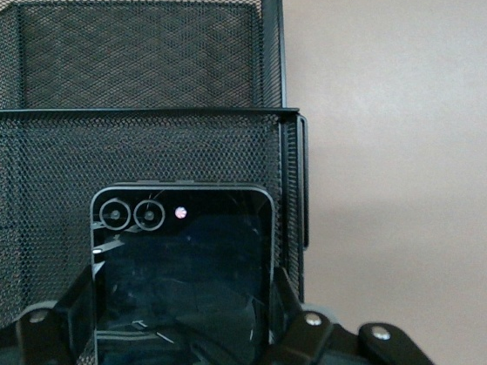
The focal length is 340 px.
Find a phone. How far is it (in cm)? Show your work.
Location: (182, 252)
Endpoints: (93, 273), (271, 273)
Size in pixels = 271 − 93 = 178 px
Actual size ≈ 7.6 cm
Distance from the camera = focal length × actual size ÷ size in pixels = 340 × 7.6 ÷ 178 = 14.5 cm
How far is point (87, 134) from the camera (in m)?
0.306
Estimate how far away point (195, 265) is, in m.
0.143
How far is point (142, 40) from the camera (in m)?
0.345
